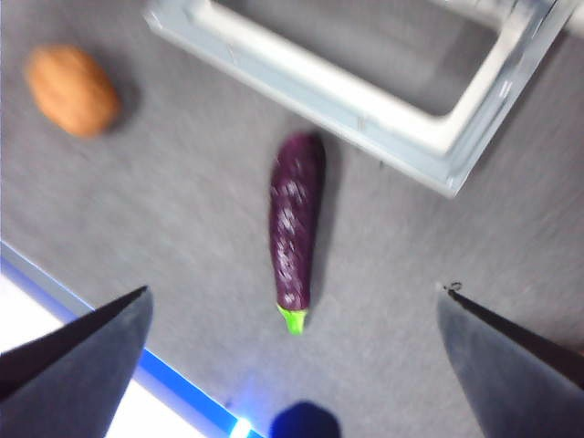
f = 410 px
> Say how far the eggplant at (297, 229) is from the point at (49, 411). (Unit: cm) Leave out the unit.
25
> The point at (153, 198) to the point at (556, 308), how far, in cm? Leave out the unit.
35
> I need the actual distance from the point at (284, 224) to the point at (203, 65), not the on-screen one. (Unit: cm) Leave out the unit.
18
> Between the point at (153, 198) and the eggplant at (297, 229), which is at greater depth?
point at (153, 198)
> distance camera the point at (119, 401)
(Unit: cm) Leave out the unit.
10
